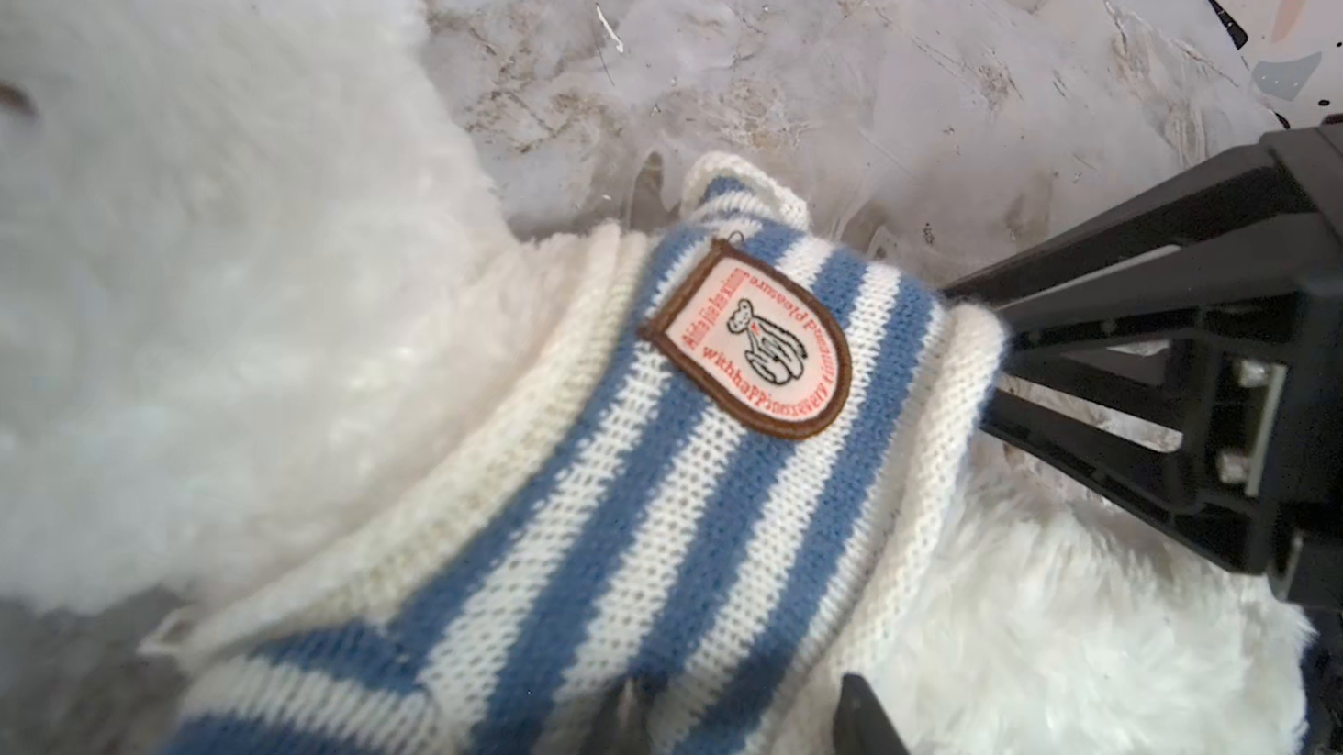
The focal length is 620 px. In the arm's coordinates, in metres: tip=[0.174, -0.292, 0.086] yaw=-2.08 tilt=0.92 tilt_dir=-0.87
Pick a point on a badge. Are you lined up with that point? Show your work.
Badge: at (746, 344)
Going straight down, the gripper lands at: (735, 726)
Gap right in the image ≈ 0.001 m
Gap up in the image ≈ 0.056 m
Image right, in the arm's axes = (cos(yaw), sin(yaw)) = (cos(-2.08), sin(-2.08)) = (-0.487, -0.873)
Image up, in the arm's axes = (-sin(yaw), cos(yaw)) = (0.873, -0.487)
Move = gap right × image right + gap up × image up = 0.001 × (-0.487, -0.873) + 0.056 × (0.873, -0.487) = (0.048, -0.028) m
New position = tip + move = (0.174, -0.292) + (0.048, -0.028) = (0.222, -0.320) m
Length of the move = √(0.048² + (-0.028)²) = 0.056 m
Lined up (within 0.02 m)? 0.056 ≥ 0.02, so no
